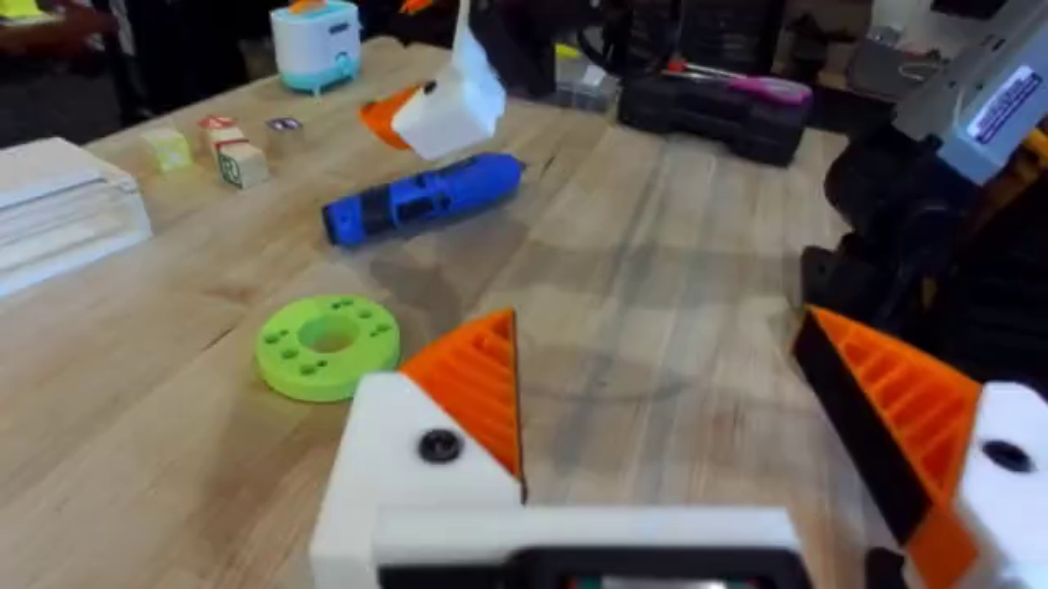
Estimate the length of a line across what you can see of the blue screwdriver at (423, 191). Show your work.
True size ≈ 4.1 cm
Edge pixels: (418, 175), (432, 220)
Size in pixels = √((432 - 418)² + (220 - 175)²) = 47 px
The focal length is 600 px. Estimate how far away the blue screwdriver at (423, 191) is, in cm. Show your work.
Distance from the camera = focal length × true size / size in pixels = 600 × 4.1 / 47 = 52.3 cm
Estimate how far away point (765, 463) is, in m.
0.363
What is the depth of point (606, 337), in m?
0.444
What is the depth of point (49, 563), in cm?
27.2
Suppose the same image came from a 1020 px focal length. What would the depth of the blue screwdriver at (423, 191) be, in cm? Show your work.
Distance from the camera = focal length × true size / size in pixels = 1020 × 4.1 / 47 = 89.0 cm
